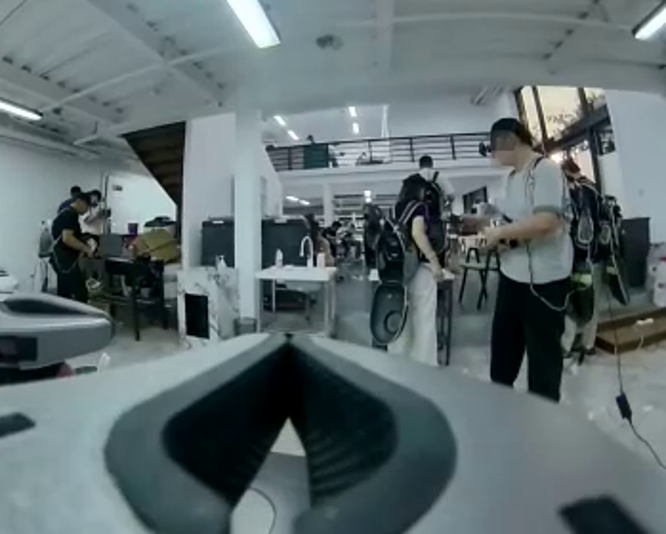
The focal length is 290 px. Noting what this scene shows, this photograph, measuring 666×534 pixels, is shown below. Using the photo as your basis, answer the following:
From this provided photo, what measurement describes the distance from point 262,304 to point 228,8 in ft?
9.041

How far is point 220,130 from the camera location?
3409 millimetres

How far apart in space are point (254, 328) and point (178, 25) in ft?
9.311

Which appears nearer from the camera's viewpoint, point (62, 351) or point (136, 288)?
point (62, 351)

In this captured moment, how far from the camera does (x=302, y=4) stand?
1.519 m

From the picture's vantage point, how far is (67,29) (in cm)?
119.6

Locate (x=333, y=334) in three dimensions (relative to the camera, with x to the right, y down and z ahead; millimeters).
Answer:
(5, 688, 2986)

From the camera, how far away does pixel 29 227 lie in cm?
287.8

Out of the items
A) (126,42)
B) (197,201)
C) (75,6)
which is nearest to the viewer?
(75,6)

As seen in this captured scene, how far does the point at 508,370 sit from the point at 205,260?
3073mm

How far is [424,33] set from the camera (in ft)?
6.313

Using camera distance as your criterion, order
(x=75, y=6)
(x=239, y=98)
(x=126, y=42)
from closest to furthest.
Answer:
(x=75, y=6) < (x=126, y=42) < (x=239, y=98)

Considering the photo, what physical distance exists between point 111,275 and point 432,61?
4440 millimetres

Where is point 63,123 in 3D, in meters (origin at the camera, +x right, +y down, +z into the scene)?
(-3.822, -1.853, 2.698)

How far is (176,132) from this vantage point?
337.3cm

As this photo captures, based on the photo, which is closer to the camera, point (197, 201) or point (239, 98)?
point (239, 98)

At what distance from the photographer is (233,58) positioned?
2.111 meters

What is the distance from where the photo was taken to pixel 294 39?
193.4 cm

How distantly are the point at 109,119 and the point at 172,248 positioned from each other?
1957 millimetres

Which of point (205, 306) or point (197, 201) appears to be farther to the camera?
point (197, 201)

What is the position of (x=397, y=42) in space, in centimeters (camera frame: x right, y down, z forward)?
(64.6, -194.9, 206.4)

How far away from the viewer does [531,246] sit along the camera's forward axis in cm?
138.0

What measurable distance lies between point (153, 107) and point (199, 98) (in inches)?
27.19
